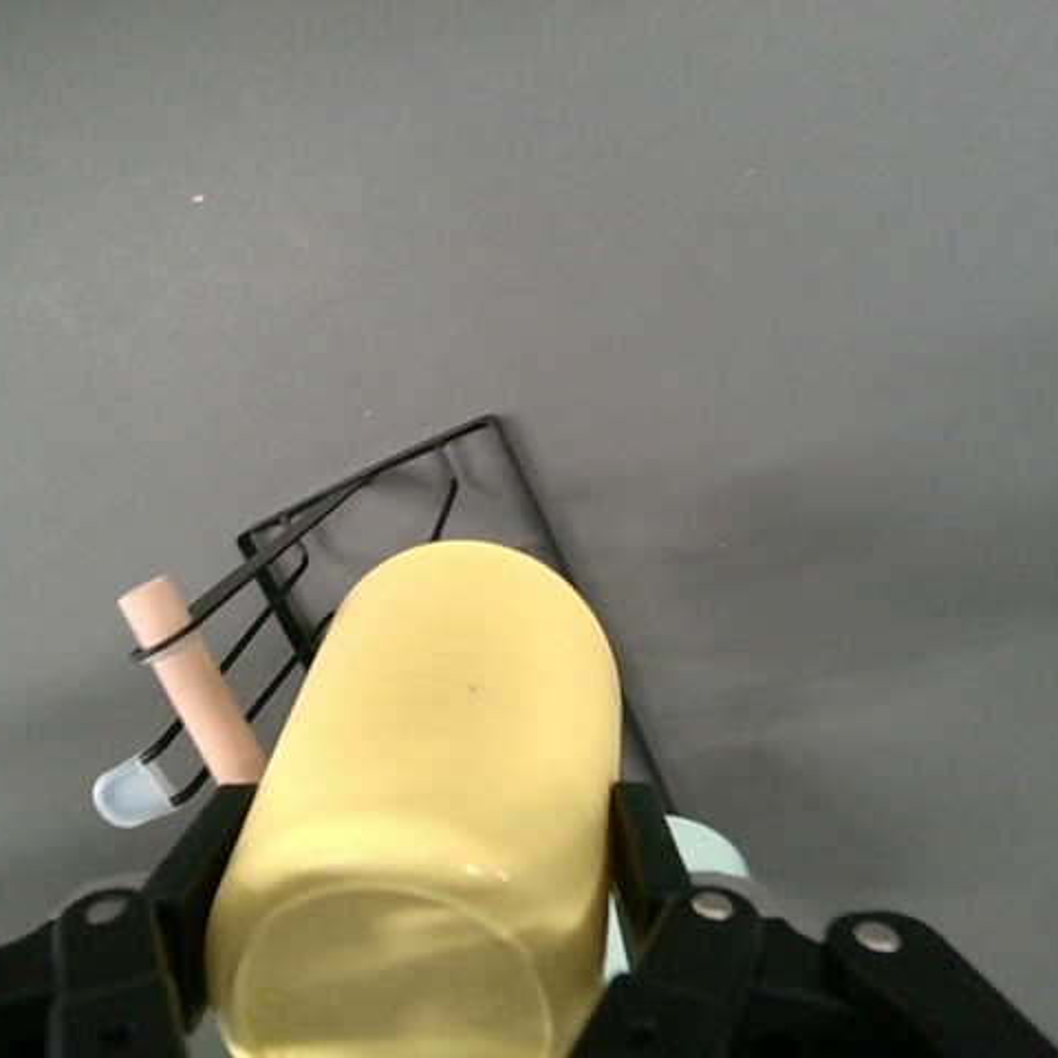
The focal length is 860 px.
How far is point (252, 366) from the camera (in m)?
0.375
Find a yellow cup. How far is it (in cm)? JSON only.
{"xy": [411, 902], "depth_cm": 11.0}
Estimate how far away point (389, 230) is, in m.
0.349
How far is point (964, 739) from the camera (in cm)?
36.9
